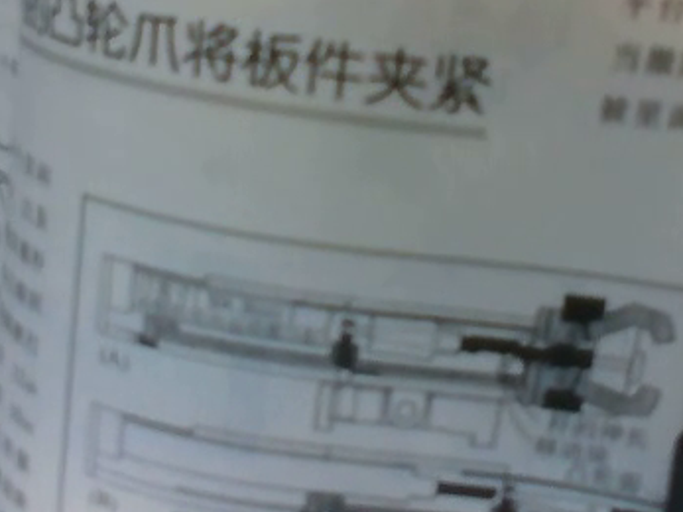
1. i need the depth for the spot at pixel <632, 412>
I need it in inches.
Its depth is about 5.0in.
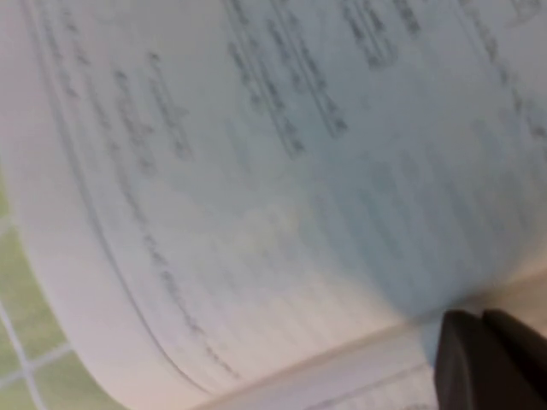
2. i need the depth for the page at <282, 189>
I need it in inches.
Its depth is about 4.9in.
